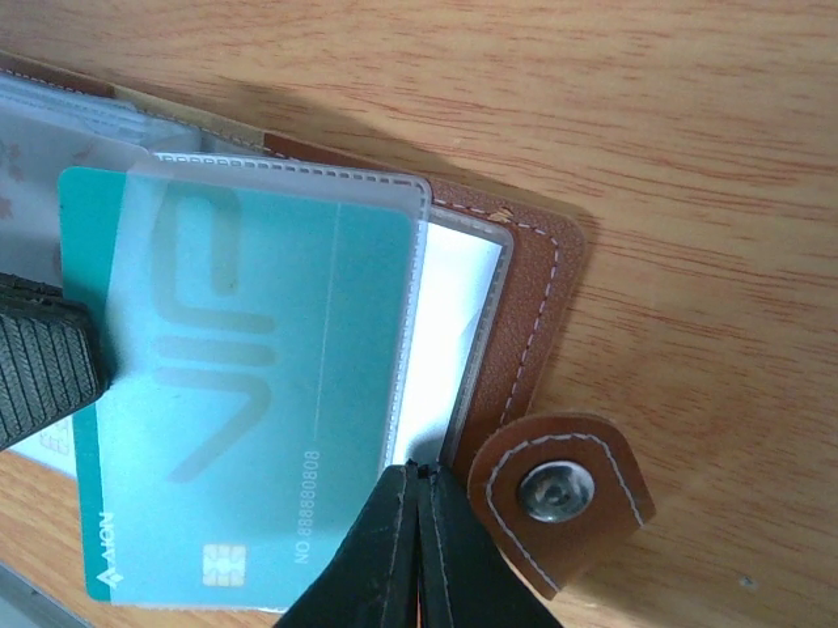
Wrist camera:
| TCP to the teal card along tool axis (metres) | 0.007 |
| gripper-frame vertical shift to the teal card (metres) | 0.035 up |
| the teal card left or right of hand | left |
